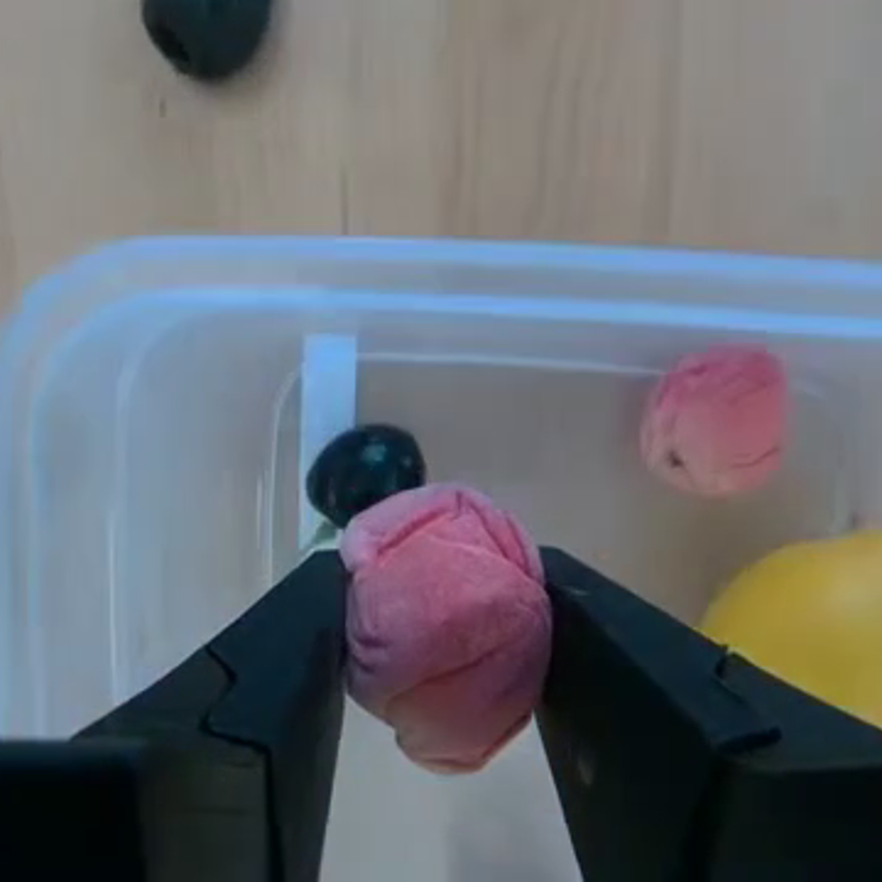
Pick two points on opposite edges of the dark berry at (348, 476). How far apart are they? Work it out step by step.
Real span: about 2.6 cm
Edges: (310, 498), (415, 440)
Span in pixels = sqrt((415 - 310)^2 + (498 - 440)^2) = 120 px
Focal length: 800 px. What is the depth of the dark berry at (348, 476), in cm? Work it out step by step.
Depth = focal length * real span / span in pixels = 800 * 2.6 / 120 = 17.3 cm
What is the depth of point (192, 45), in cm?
15.3
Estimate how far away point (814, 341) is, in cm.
16.5
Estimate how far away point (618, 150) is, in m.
0.159
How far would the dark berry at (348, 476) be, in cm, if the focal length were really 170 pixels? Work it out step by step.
Depth = focal length * real span / span in pixels = 170 * 2.6 / 120 = 3.7 cm
